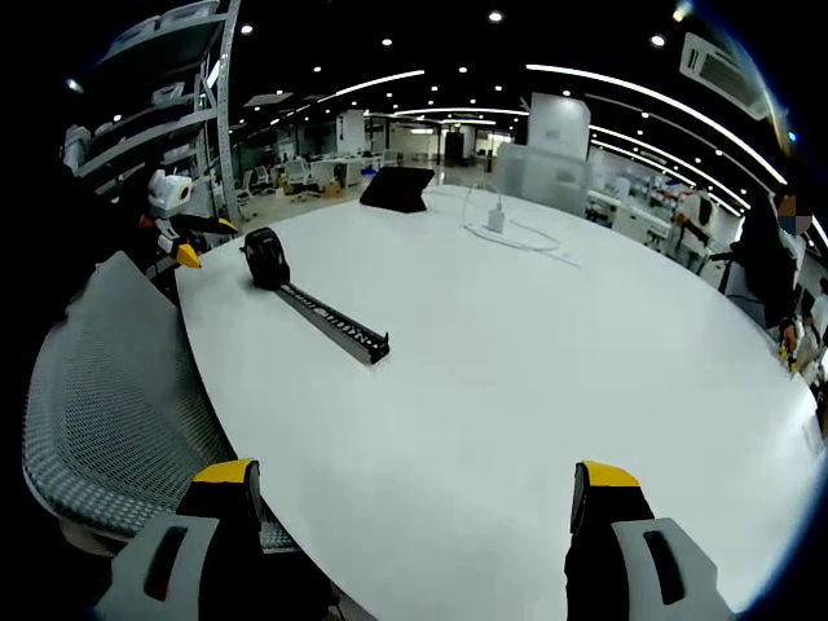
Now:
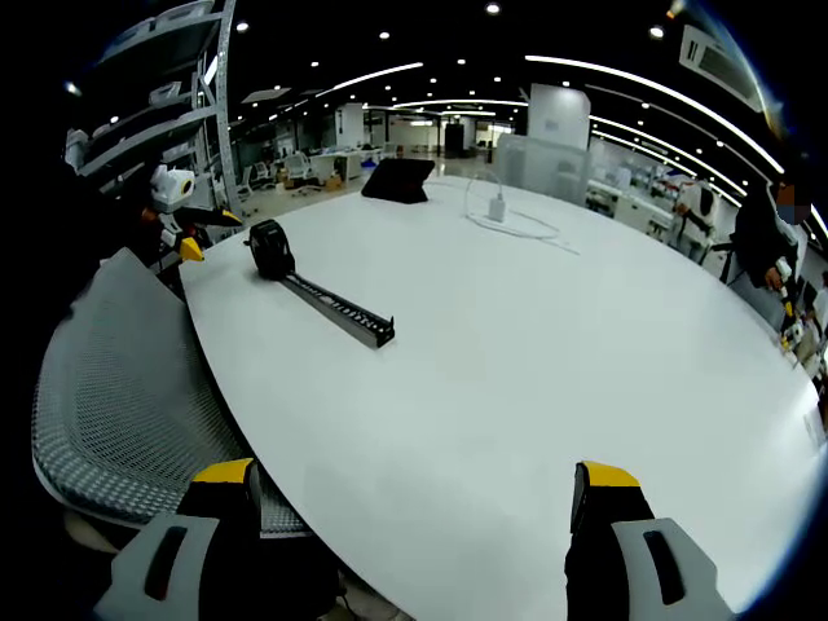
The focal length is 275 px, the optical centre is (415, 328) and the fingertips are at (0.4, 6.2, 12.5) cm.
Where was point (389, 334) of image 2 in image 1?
[383, 351]
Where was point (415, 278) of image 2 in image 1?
[412, 291]
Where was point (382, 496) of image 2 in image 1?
[376, 505]
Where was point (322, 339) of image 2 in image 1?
[315, 353]
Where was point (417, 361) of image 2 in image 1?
[412, 374]
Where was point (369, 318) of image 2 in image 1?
[363, 333]
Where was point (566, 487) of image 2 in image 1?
[565, 489]
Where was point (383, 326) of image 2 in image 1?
[378, 342]
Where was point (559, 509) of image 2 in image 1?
[558, 510]
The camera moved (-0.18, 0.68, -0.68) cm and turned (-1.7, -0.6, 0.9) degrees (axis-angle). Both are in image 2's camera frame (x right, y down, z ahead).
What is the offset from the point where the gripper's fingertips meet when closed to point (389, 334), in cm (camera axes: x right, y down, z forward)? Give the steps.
Match in image 1: (383, 351)
Lens distortion: small
Corrected for the turn = (383, 351) rotated by (1.7, 0.6, -0.9) degrees = (386, 343)
Parallax in y = 343 - 334 = 9 px, too small to triangulate
Depth: about 26.9 cm
Right of the camera = (x - centre x) * depth / focal length = (389 - 415) * 26.9 / 275 = -2.5 cm
Down from the camera = (y - centre y) * depth / focal length = (334 - 328) * 26.9 / 275 = 0.6 cm
Offset = (right, down, depth) - fingertips = (-2.5, 0.6, 26.9) - (0.4, 6.2, 12.5) = (-2.9, -5.6, 14.4) cm
Would closing now pinch that exact spot? no
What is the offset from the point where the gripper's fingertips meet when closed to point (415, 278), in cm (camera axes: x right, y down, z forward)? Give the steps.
Match in image 1: (412, 291)
Lens distortion: small
Corrected for the turn = (412, 291) rotated by (1.7, 0.6, -0.9) degrees = (414, 283)
Parallax in y = 283 - 278 = 5 px, too small to triangulate
Depth: about 36.2 cm
Right of the camera = (x - centre x) * depth / focal length = (415 - 415) * 36.2 / 275 = 0.0 cm
Down from the camera = (y - centre y) * depth / focal length = (278 - 328) * 36.2 / 275 = -6.6 cm
Offset = (right, down, depth) - fingertips = (0.0, -6.6, 36.2) - (0.4, 6.2, 12.5) = (-0.4, -12.8, 23.7) cm
Would closing now pinch that exact spot? no
